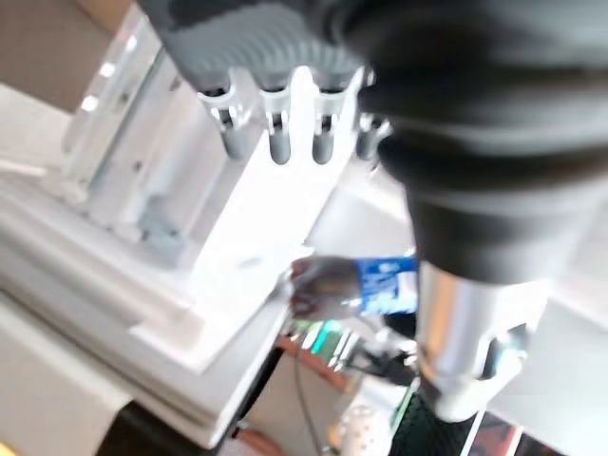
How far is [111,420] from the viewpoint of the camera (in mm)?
157

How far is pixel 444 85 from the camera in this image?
4.8cm

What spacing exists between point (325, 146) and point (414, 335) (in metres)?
0.183

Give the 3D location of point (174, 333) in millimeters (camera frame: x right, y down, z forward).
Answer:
(-91, 60, 199)

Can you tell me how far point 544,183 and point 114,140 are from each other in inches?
11.89

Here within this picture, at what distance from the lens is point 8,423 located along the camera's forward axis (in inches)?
6.20

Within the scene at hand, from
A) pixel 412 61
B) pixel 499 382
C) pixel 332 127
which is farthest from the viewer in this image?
pixel 332 127

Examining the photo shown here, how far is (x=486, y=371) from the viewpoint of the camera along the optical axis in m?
0.088

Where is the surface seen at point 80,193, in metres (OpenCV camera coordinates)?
(-0.195, -0.043, 0.253)

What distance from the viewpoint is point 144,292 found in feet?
0.669

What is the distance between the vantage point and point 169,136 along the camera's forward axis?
24.8cm

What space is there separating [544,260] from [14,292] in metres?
0.257

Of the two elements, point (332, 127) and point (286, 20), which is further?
point (332, 127)

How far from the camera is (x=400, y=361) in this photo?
1.011ft

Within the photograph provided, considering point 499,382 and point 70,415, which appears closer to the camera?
point 499,382

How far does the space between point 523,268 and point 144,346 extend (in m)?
0.200

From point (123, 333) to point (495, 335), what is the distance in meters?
0.199

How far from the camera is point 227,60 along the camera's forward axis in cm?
8.0

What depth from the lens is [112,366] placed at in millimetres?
171

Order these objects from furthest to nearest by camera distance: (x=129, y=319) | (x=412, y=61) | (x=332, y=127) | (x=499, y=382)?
1. (x=129, y=319)
2. (x=332, y=127)
3. (x=499, y=382)
4. (x=412, y=61)

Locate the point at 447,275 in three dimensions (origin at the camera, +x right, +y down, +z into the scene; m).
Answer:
(0.034, 0.008, 0.074)

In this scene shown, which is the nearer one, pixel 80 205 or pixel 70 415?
pixel 70 415

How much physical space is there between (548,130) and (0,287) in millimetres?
264
